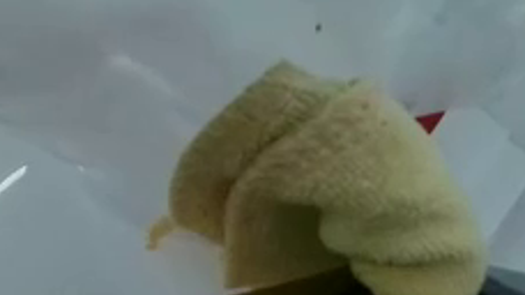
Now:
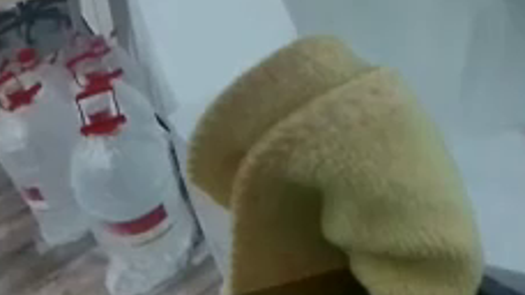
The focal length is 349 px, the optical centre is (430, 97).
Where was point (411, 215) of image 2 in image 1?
moved
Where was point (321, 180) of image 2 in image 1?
moved
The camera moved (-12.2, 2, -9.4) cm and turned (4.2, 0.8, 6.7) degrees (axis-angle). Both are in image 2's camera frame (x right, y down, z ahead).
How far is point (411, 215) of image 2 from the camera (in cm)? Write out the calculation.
Same point in image 1: it moved, so can't triangulate
Depth: about 8.1 cm
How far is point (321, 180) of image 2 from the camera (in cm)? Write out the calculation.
Same point in image 1: it moved, so can't triangulate
Depth: about 8.1 cm
